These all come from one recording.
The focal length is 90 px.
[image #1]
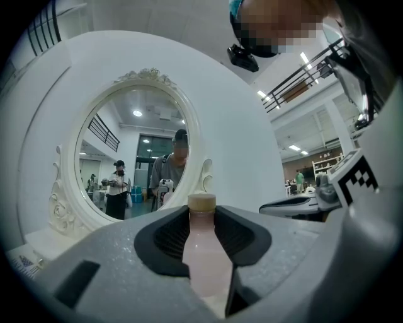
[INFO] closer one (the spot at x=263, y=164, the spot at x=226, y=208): spot at x=226, y=208
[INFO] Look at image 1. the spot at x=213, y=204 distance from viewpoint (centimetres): 10
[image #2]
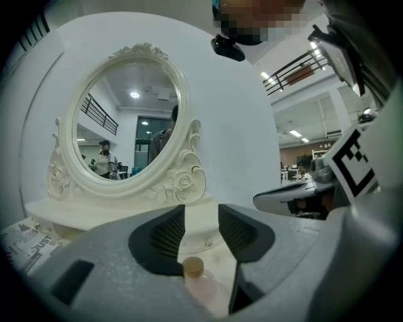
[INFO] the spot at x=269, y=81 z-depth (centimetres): 244
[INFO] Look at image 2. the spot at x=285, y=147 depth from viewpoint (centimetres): 499
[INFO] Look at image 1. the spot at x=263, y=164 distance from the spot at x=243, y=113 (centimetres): 38
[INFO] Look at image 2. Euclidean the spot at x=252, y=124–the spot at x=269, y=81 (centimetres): 390
